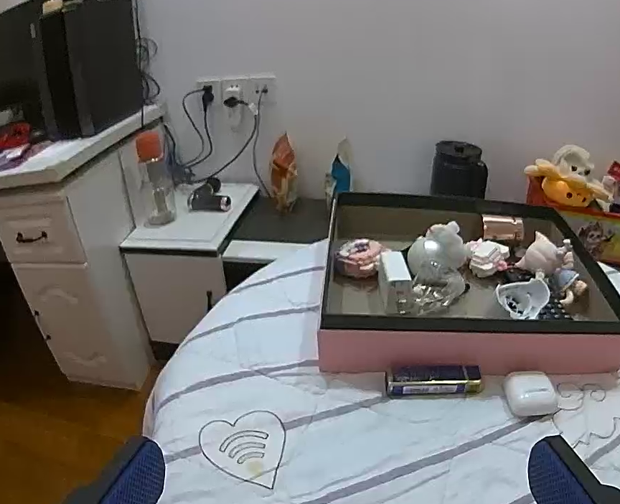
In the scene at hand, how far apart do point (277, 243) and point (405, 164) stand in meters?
0.464

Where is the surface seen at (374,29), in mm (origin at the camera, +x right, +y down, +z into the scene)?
(167, -628, 1117)

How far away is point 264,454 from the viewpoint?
286 mm

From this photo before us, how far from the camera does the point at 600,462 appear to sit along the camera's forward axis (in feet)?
0.829

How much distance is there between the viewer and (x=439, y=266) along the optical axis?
0.427 m

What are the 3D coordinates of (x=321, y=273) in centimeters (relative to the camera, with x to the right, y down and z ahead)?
(1.3, 2.3, 48.1)

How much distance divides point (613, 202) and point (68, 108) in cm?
151.6

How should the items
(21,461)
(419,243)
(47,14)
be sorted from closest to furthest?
(419,243) → (47,14) → (21,461)

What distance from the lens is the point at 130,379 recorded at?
1.219 m

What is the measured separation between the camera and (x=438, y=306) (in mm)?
413

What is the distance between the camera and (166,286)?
1.191m

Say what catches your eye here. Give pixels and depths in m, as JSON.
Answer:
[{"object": "blue tin", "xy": [434, 380], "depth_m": 0.327}, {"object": "white desk", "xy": [52, 178], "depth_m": 0.879}, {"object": "red toy box", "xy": [605, 225], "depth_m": 1.005}, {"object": "pink tray", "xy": [468, 352], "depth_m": 0.333}, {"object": "black pot", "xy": [458, 171], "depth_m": 1.124}, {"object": "white earbud case", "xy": [529, 393], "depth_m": 0.303}]

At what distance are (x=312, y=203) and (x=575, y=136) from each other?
0.841 meters

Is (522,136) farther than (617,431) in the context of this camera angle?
Yes

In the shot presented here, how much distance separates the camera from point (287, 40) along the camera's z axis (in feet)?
3.855

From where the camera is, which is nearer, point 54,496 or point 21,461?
point 54,496

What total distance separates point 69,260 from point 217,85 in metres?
0.662

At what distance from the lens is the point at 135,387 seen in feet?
4.107
